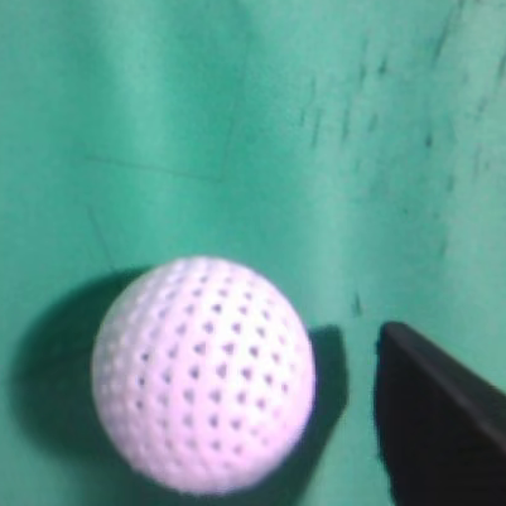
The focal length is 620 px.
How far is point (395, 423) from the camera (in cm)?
10.7
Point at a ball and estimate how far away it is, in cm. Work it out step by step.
Location: (206, 379)
Opposite edges: (92, 375), (314, 375)
Span in pixels = 314 - 92 = 222 px
True span: about 3.9 cm
Distance from the camera = focal length * true span / span in pixels = 620 * 3.9 / 222 = 10.9 cm
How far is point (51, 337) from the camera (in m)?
0.141
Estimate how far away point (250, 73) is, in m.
0.135
